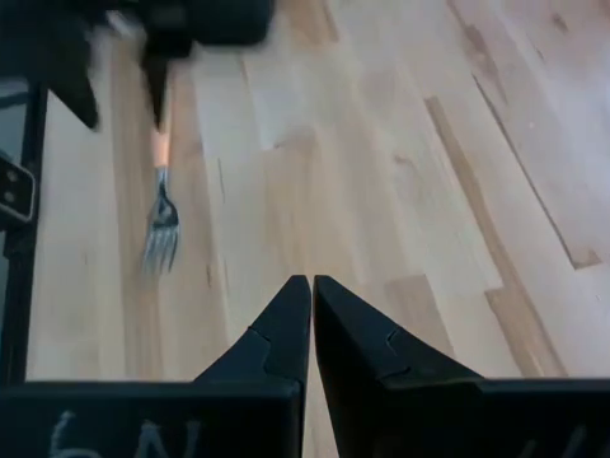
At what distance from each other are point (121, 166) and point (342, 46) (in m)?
0.213

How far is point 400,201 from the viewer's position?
0.963 feet

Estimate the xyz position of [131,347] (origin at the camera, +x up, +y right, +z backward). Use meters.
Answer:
(-0.078, -0.114, -0.266)

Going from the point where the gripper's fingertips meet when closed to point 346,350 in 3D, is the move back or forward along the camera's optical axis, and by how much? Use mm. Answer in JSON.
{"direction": "back", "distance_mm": 33}

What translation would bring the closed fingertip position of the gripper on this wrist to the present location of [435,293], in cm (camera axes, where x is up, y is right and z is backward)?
(-2.3, 7.8, -15.6)

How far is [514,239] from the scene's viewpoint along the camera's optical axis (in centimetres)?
27.6

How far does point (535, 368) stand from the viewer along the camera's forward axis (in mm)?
244

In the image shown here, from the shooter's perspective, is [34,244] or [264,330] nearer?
[264,330]

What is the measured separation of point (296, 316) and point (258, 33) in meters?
0.157

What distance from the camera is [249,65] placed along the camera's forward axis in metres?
0.361

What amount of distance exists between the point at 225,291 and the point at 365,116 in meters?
0.171

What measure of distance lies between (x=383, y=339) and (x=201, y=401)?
0.146 ft

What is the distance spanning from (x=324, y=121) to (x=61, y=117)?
235 millimetres

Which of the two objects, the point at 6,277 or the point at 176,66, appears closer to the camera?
the point at 6,277

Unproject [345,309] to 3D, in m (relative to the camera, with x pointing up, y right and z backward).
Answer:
(-0.016, 0.008, -0.084)

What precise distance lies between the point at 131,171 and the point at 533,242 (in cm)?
29.4

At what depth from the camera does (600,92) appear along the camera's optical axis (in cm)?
31.6

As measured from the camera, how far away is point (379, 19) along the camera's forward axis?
368mm

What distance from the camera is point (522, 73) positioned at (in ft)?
1.081

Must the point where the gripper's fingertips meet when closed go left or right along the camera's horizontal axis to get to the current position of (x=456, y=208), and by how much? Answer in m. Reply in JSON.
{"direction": "right", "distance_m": 0.099}

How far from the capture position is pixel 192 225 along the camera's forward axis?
0.983 feet

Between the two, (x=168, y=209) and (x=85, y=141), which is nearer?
(x=168, y=209)

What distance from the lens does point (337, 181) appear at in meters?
0.305

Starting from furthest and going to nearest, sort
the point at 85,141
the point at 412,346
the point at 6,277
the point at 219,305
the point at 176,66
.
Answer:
the point at 176,66
the point at 85,141
the point at 6,277
the point at 219,305
the point at 412,346

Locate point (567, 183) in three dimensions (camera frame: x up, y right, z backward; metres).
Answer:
(0.030, 0.176, -0.288)

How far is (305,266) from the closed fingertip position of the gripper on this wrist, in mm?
171

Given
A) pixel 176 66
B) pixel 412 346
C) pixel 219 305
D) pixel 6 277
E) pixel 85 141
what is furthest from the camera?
pixel 176 66
